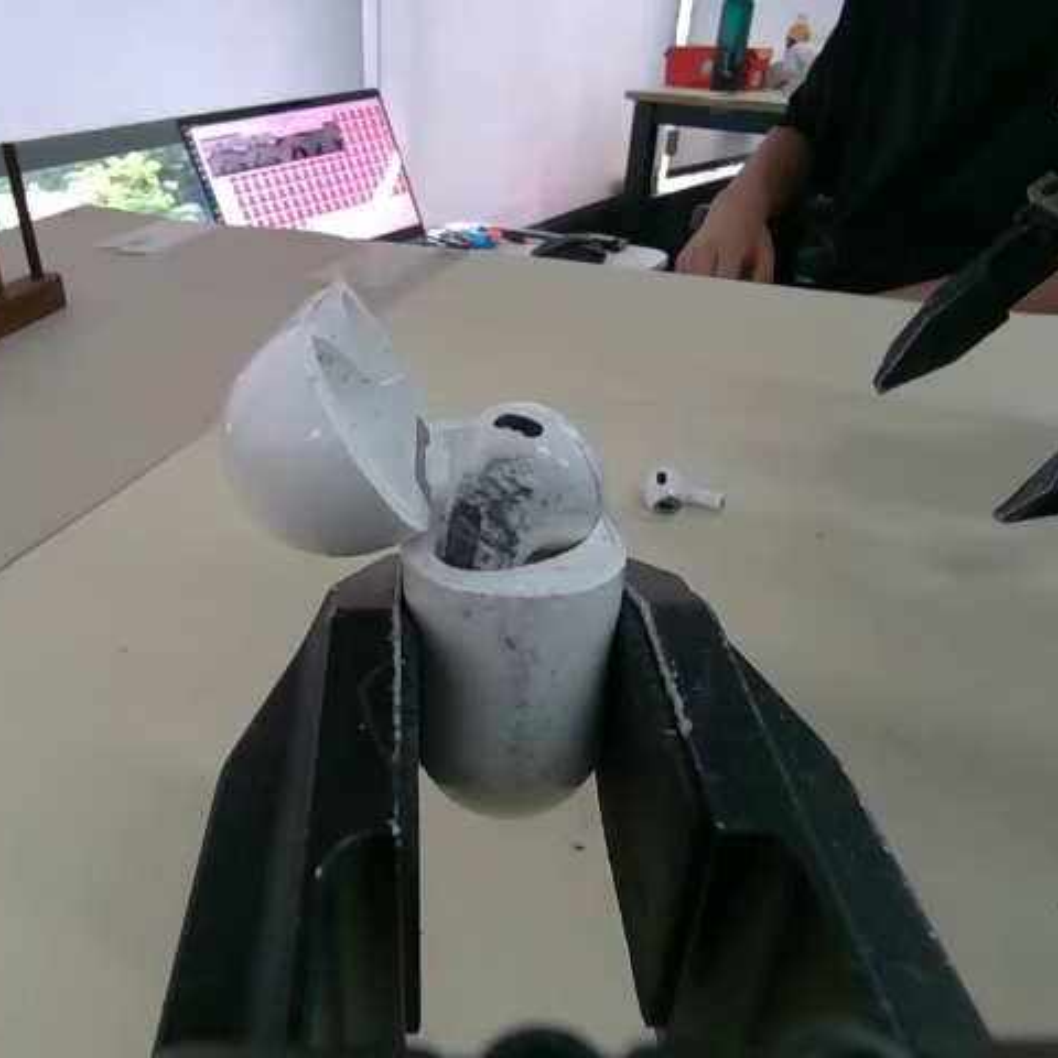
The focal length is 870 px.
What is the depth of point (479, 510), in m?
0.08
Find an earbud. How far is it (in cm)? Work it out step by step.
Position in the image: (527, 483)
Endpoints: (448, 487), (600, 487)
Apparent size = 600 - 448 = 152 px
Actual size: about 1.4 cm
Distance = focal length * actual size / apparent size = 870 * 1.4 / 152 = 8.0 cm
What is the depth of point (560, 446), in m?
0.08
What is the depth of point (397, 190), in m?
1.12
